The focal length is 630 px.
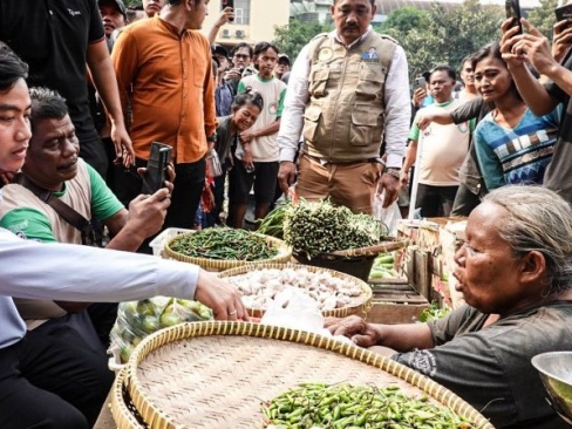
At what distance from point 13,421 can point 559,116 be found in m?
3.49

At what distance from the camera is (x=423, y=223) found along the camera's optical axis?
4311 mm

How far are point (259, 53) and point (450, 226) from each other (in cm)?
510

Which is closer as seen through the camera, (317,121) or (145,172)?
(145,172)

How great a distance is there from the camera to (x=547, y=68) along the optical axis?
302 centimetres

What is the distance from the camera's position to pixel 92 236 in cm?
303

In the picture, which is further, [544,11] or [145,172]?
[544,11]

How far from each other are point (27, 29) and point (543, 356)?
9.51ft

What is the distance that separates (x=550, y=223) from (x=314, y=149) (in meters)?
2.94

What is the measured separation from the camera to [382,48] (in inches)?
185

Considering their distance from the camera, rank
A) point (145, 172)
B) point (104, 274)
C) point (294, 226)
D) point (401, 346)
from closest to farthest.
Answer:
point (104, 274), point (401, 346), point (145, 172), point (294, 226)

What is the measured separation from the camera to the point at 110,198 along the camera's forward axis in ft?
10.7

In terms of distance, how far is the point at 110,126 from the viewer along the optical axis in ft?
14.6

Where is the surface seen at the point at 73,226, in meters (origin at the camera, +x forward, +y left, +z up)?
(2.91, 0.99, -0.06)

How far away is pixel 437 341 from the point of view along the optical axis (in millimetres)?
2478

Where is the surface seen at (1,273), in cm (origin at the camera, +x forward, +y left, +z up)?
(175, 81, -17)

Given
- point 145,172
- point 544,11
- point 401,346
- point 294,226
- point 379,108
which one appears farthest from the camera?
point 544,11

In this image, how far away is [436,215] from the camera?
6.82m

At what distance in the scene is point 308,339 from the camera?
205 centimetres

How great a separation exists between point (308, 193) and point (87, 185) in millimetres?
2138

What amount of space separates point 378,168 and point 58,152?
273cm

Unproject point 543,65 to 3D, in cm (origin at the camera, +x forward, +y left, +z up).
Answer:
(304, -120, 70)

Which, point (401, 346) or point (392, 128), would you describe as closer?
point (401, 346)
